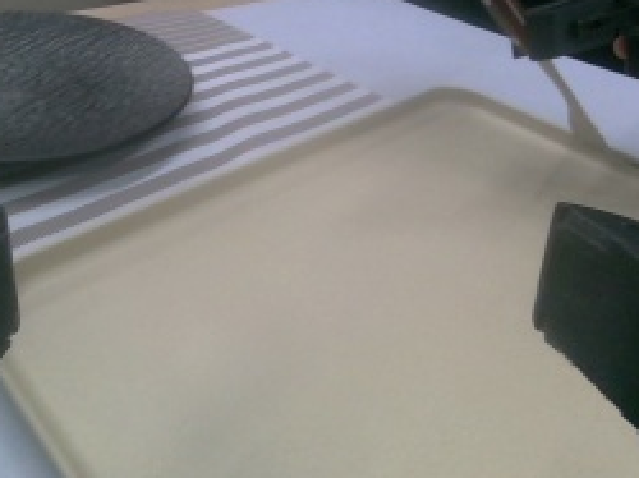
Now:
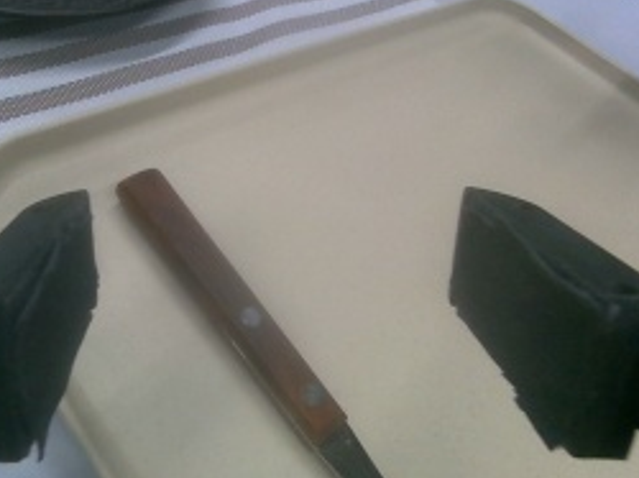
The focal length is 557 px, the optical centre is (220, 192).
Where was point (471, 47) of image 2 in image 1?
[427, 133]
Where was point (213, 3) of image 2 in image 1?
[191, 131]
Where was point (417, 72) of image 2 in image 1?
[377, 161]
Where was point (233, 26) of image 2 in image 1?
[210, 147]
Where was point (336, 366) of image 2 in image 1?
[312, 419]
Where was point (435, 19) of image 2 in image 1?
[390, 115]
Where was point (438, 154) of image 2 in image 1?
[401, 227]
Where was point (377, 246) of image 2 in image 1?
[346, 312]
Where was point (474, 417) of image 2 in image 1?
[449, 453]
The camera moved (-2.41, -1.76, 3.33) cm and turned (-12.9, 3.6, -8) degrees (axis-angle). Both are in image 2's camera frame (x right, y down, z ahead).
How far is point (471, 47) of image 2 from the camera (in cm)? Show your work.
Match in image 1: (427, 133)
Lens distortion: small
Corrected for the turn = (427, 133) rotated by (12.9, -3.6, 8) degrees = (411, 32)
Shift in x = 411 − 471 = -60 px
Pixels from centre = 411 − 220 = 191 px
Depth = (focal length × move right − pixels from centre × move ahead) ÷ shift = (557 × (-2.41) − 191 × 3.33) ÷ (-60) = (-1342.37 − 636.03) ÷ (-60) = -1978.4 ÷ (-60) = 33.0 cm
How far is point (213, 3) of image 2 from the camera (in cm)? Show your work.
Match in image 1: (191, 131)
Lens distortion: small
Corrected for the turn = (191, 131) rotated by (12.9, -3.6, 8) degrees = (172, -8)
Shift in x = 172 − 213 = -41 px
Pixels from centre = 172 − 220 = -48 px
Depth = (focal length × move right − pixels from centre × move ahead) ÷ shift = (557 × (-2.41) − (-48) × 3.33) ÷ (-41) = (-1342.37 − (-159.84)) ÷ (-41) = -1182.53 ÷ (-41) = 28.8 cm
